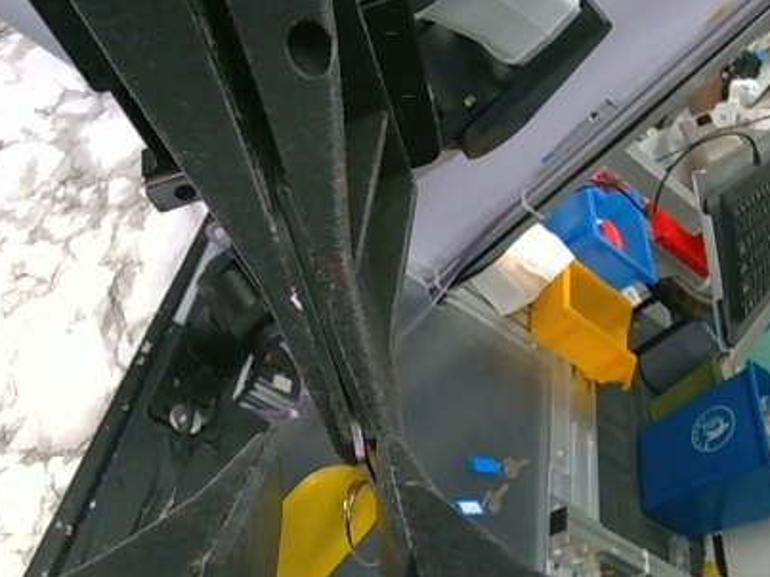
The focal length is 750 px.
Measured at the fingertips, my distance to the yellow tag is 20mm.
